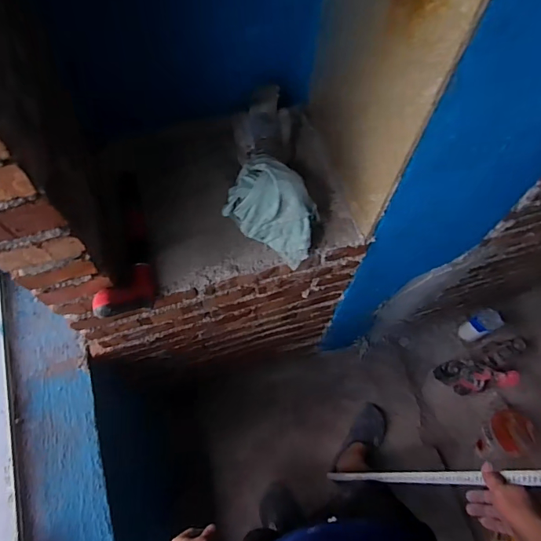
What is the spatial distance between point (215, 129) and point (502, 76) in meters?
0.50

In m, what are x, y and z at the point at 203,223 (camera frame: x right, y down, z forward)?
(-0.131, -0.090, 0.851)

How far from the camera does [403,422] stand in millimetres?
1533

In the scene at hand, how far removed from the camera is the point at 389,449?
1.40m

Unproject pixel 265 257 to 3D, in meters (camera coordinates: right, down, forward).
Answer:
(-0.010, -0.023, 0.781)

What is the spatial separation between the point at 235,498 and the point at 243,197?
43.93 inches

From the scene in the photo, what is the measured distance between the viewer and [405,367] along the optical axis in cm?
158.3

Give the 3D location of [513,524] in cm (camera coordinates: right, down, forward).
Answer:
(32.7, 34.4, 59.8)

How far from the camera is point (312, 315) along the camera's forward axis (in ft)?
3.69

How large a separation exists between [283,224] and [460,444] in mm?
1141

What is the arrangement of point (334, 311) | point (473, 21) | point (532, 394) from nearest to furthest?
point (473, 21), point (334, 311), point (532, 394)

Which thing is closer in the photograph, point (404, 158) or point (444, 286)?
point (404, 158)

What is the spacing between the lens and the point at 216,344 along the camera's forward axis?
109.5 centimetres

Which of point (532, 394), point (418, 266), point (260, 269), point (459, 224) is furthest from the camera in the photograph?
point (532, 394)

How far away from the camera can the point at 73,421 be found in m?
0.84

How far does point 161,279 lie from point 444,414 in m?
1.17

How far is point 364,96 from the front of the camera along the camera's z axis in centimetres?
68.3

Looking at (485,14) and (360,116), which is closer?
(485,14)

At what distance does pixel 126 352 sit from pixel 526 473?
0.75 metres

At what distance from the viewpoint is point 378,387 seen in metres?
1.57

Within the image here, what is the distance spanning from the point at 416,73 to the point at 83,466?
2.758 ft

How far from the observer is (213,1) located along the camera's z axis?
2.535 feet

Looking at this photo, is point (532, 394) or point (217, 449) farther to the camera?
point (532, 394)
